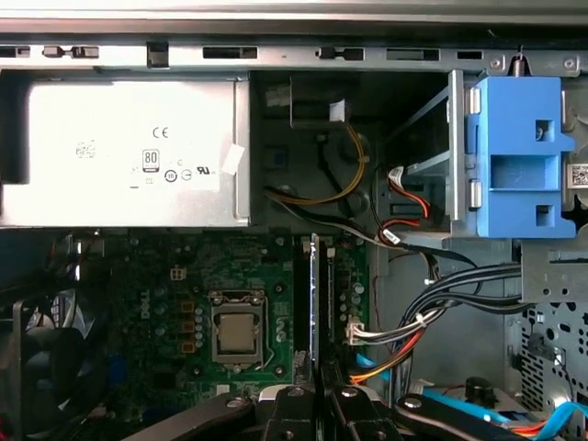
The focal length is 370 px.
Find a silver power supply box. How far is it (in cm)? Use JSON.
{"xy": [125, 153], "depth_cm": 18.8}
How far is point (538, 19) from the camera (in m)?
0.18
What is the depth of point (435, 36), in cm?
17.9
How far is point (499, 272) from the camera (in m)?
0.25
